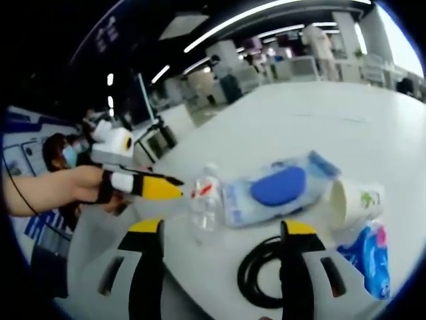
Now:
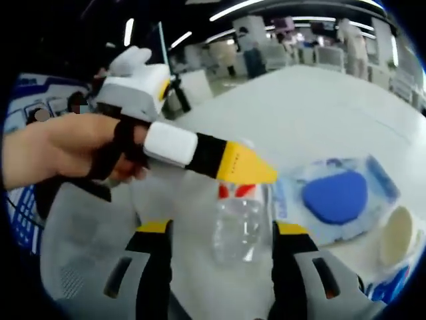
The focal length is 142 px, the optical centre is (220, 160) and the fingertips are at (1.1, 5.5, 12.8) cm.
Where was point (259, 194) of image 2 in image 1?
[216, 193]
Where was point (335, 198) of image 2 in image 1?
[275, 188]
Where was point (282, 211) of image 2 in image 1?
[233, 204]
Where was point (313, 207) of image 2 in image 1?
[258, 197]
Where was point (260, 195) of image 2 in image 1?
[216, 194]
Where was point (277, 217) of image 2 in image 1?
[230, 208]
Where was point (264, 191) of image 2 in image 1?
[220, 192]
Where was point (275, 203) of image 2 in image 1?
[228, 199]
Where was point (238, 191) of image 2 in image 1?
[201, 192]
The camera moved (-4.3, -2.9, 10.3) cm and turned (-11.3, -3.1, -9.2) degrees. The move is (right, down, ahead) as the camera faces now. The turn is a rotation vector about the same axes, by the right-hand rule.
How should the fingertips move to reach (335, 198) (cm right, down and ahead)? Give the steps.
In image 1: (275, 188)
Lens distortion: too large to triangulate
Depth by eye ≈ 13.3 cm
Right of the camera ≈ 14.8 cm
Down from the camera ≈ 4.9 cm
From the fingertips = (right, down, depth) − fingertips = (14.8, 4.9, 13.3) − (1.1, 5.5, 12.8) = (13.7, -0.6, 0.5) cm
Between the fingers? no
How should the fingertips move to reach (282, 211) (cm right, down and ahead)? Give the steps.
In image 1: (233, 204)
Lens distortion: too large to triangulate
Depth by eye ≈ 14.8 cm
Right of the camera ≈ 7.4 cm
Down from the camera ≈ 6.1 cm
From the fingertips = (right, down, depth) − fingertips = (7.4, 6.1, 14.8) − (1.1, 5.5, 12.8) = (6.3, 0.6, 2.0) cm
Between the fingers? no
